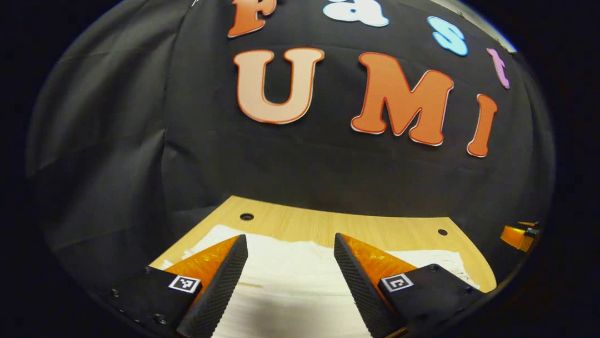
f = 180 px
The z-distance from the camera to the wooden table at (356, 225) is 54.2 cm.
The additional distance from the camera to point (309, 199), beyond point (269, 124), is 8.2 cm.
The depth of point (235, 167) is 60.6 cm.
